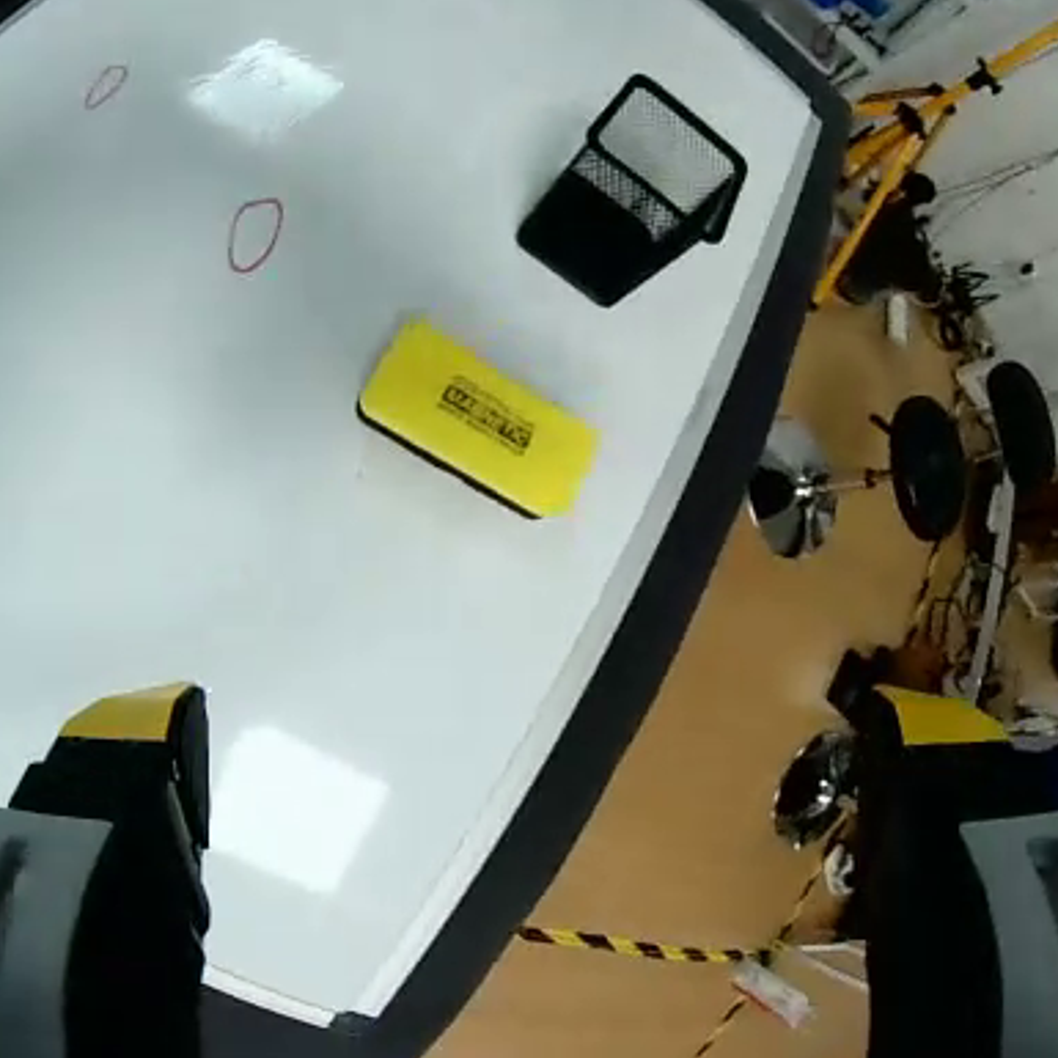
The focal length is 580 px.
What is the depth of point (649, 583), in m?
0.32
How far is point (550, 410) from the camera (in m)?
0.28
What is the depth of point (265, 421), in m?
0.25
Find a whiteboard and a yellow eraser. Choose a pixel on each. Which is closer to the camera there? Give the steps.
Whiteboard: pixel (53, 463), depth ≈ 20.2 cm
Yellow eraser: pixel (430, 394), depth ≈ 25.7 cm
Compare the depths: 20.2 < 25.7
Closer to the camera: whiteboard
